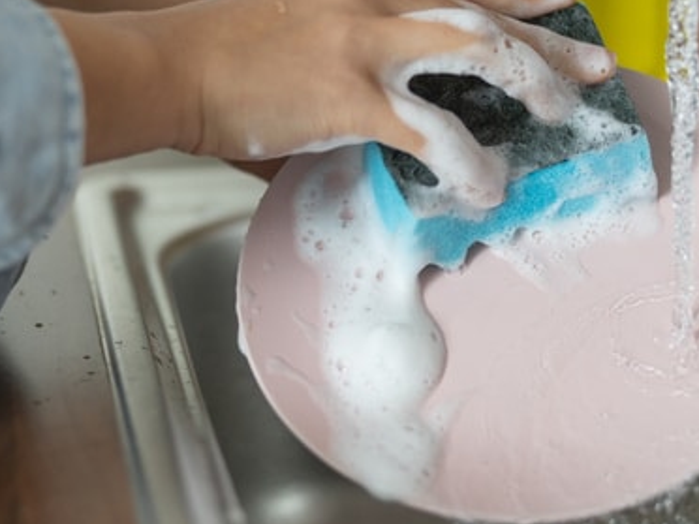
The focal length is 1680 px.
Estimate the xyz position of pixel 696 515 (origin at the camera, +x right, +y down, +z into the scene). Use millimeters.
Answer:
(168, 123, 808)

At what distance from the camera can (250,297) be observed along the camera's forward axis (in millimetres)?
670

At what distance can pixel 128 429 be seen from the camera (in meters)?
0.63

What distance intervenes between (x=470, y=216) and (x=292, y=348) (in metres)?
0.09

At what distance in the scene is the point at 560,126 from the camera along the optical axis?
0.65m

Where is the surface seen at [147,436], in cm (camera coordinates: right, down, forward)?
(-7, 6, 62)

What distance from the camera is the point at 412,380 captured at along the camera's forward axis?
26.2 inches

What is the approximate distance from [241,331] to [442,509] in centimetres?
11

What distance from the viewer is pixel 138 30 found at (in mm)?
583

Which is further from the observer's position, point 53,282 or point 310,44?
point 53,282

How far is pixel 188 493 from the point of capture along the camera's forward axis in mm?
573

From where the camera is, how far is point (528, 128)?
0.65 metres

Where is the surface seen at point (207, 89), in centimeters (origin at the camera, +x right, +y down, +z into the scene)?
(-5, -6, 59)

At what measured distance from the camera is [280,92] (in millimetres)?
590

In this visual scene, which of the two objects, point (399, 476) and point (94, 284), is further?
point (94, 284)

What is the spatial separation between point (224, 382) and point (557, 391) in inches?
9.7

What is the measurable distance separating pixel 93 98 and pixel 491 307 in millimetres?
201

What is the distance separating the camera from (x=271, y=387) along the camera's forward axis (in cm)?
65

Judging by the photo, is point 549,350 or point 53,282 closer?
point 549,350

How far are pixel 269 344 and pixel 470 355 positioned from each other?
8 centimetres
